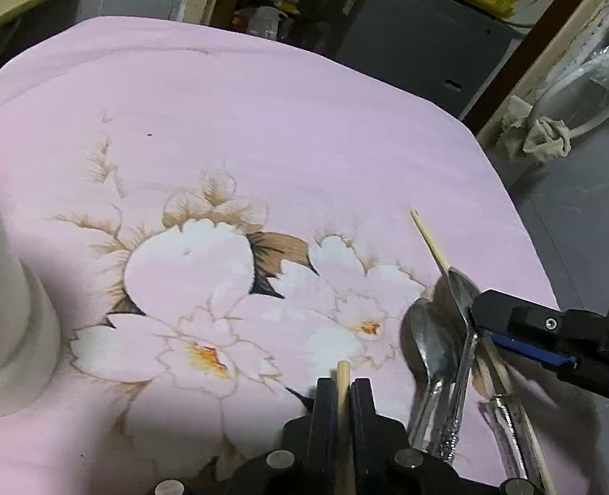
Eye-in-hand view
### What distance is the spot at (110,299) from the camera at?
12.3 cm.

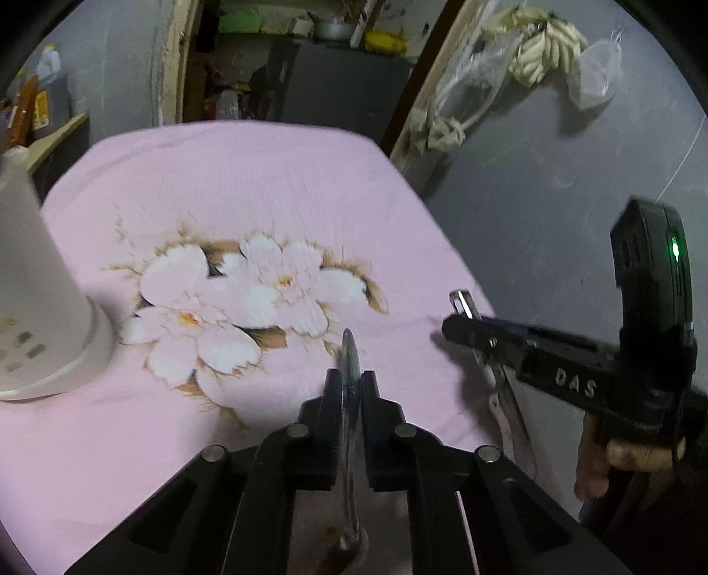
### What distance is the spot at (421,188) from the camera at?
90.4 cm.

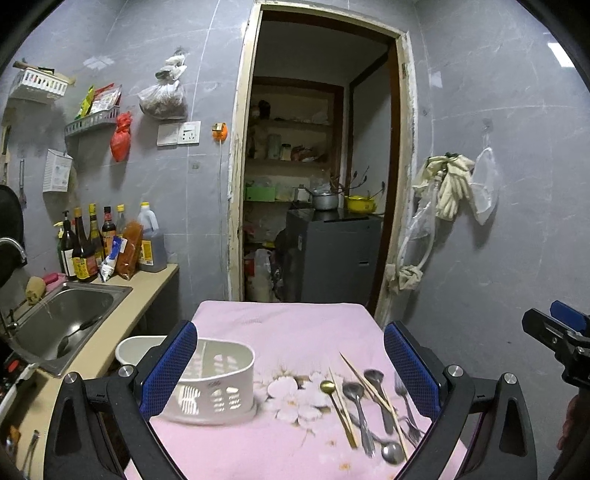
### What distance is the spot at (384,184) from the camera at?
137.8 cm.

